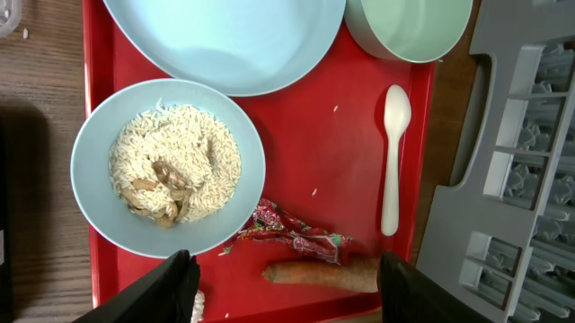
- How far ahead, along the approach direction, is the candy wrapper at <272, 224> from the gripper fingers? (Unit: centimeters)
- 14.3 cm
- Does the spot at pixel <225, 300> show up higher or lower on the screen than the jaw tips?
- lower
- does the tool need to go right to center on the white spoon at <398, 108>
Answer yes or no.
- yes
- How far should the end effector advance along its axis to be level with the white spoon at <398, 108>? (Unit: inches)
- 8.6 in
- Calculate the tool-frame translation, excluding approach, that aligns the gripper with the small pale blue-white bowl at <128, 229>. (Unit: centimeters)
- 11.0 cm left; 5.8 cm down
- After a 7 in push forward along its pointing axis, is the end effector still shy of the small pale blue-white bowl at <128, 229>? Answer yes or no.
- no
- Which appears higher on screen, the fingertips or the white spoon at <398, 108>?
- the white spoon at <398, 108>
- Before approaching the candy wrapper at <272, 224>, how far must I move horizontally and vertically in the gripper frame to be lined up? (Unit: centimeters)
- 1.3 cm left; 9.6 cm down
